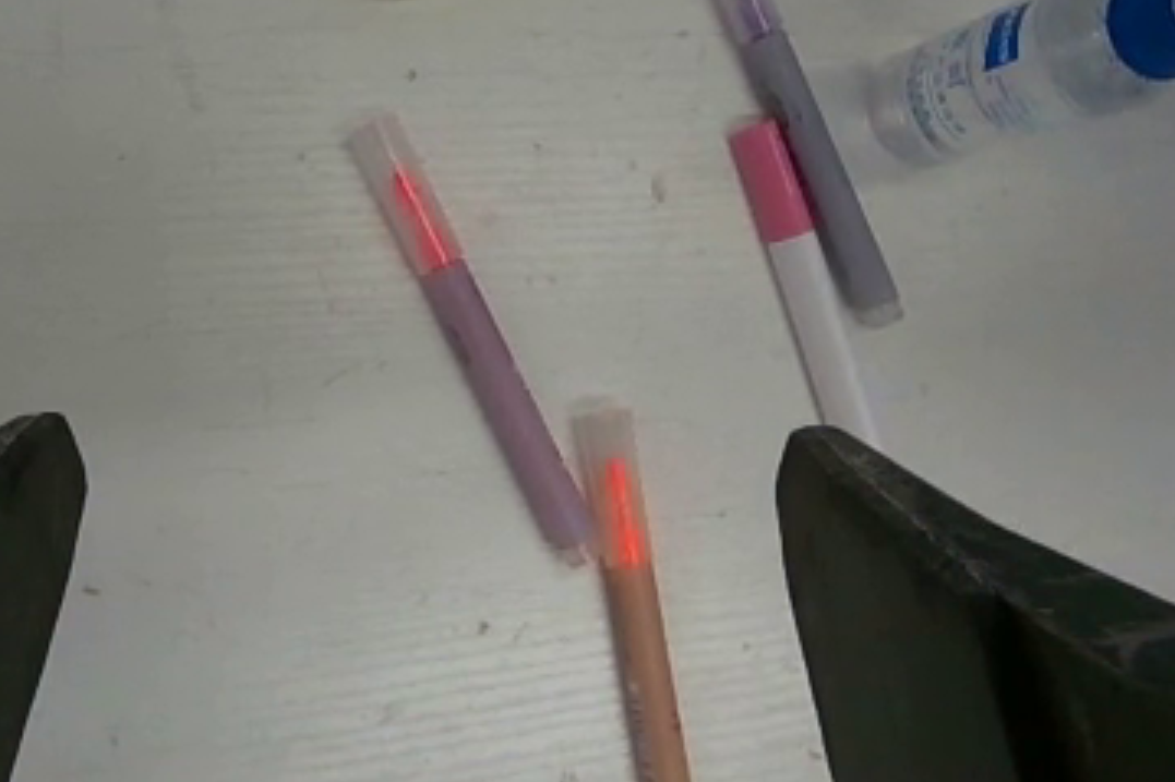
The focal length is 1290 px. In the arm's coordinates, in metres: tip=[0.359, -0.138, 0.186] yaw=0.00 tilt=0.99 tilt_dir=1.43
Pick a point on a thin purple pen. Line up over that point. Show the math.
Thin purple pen: pixel (381, 148)
Where the gripper would land: (310, 438)
Error right in the image ≈ 0.016 m
Error up in the image ≈ 0.071 m
Image right, in the arm's axes = (cos(yaw), sin(yaw)) = (cos(0.00), sin(0.00)) = (1.000, 0.000)
Image up, in the arm's axes = (-sin(yaw), cos(yaw)) = (0.000, 1.000)
Move = error right × image right + error up × image up = 0.016 × (1.000, 0.000) + 0.071 × (0.000, 1.000) = (0.016, 0.071) m
Goal = tip + move = (0.359, -0.138) + (0.016, 0.071) = (0.375, -0.067) m
Distance to move = √(0.016² + 0.071²) = 0.073 m
Lined up to begin with (within 0.02 m)? 0.073 ≥ 0.02, so no
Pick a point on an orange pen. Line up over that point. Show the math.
Orange pen: pixel (600, 426)
Where the gripper would land: (310, 438)
Error right in the image ≈ 0.072 m
Error up in the image ≈ 0.003 m
Image right, in the arm's axes = (cos(yaw), sin(yaw)) = (cos(0.00), sin(0.00)) = (1.000, 0.000)
Image up, in the arm's axes = (-sin(yaw), cos(yaw)) = (0.000, 1.000)
Move = error right × image right + error up × image up = 0.072 × (1.000, 0.000) + 0.003 × (0.000, 1.000) = (0.072, 0.003) m
Goal = tip + move = (0.359, -0.138) + (0.072, 0.003) = (0.431, -0.135) m
Distance to move = √(0.072² + 0.003²) = 0.072 m
Lined up to begin with (within 0.02 m)? 0.072 ≥ 0.02, so no
